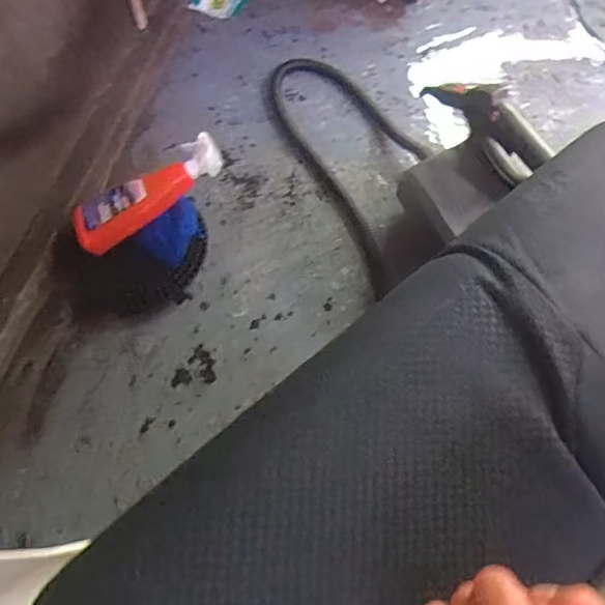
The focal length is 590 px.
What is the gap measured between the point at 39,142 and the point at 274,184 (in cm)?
45.8

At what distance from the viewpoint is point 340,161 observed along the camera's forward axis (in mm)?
1267

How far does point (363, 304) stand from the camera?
111.2cm

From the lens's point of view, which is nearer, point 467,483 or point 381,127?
point 467,483

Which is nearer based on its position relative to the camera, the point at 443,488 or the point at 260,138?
the point at 443,488

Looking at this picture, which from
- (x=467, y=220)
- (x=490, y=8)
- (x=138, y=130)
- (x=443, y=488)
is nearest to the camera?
(x=443, y=488)

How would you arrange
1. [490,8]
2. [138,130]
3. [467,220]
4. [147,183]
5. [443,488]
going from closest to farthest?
1. [443,488]
2. [467,220]
3. [147,183]
4. [138,130]
5. [490,8]

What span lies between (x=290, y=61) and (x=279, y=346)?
0.71 meters

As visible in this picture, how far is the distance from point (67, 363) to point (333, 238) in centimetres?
54.7

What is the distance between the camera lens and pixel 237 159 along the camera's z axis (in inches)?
49.09

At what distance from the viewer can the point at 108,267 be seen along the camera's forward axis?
3.528ft

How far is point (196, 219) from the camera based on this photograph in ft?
3.77

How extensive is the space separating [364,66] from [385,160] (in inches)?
10.79

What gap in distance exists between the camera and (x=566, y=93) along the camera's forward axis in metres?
1.32

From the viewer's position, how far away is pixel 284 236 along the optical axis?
3.869ft

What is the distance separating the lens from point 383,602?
0.38 metres

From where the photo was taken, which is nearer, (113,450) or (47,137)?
(113,450)

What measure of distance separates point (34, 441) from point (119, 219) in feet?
1.32

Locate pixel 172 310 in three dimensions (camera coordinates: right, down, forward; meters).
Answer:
(-0.241, 0.014, 1.090)

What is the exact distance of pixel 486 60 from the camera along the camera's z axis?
1487 millimetres

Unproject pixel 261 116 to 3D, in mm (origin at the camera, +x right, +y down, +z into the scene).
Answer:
(-91, -414, 1309)

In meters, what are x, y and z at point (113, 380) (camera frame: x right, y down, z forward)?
(-0.337, 0.139, 1.046)

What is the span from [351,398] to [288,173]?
90.0 cm
